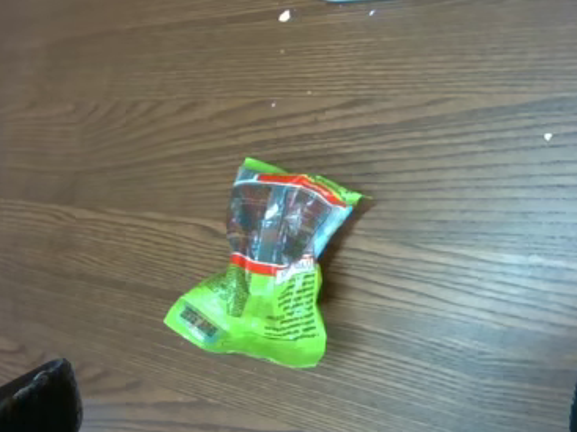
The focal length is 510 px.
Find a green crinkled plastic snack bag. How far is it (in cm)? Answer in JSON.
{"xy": [249, 313], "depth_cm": 40.4}
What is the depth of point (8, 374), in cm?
57.7
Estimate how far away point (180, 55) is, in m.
0.55
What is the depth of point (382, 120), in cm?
43.3
